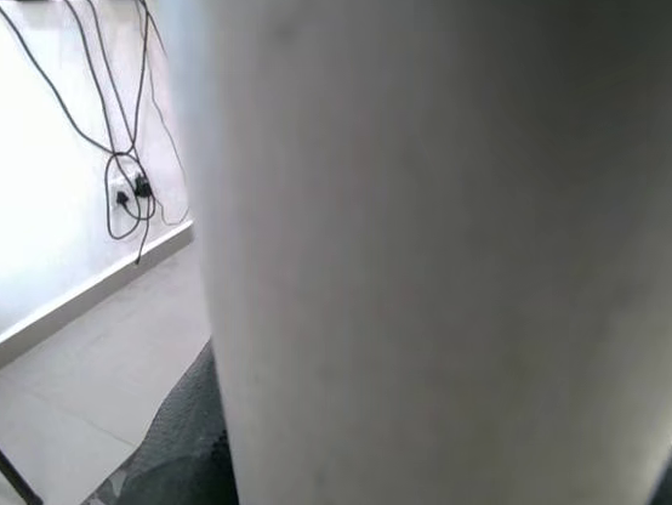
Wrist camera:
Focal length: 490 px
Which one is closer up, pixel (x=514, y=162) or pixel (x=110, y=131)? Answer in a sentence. Pixel (x=514, y=162) is closer.
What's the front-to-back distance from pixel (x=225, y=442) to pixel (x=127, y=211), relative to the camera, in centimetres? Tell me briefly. 121.6 centimeters.
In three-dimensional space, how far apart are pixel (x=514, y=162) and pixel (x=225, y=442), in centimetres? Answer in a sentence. It comes to 4.9 centimeters.
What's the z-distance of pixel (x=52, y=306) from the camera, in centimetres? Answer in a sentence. It's 117.4 centimeters away.
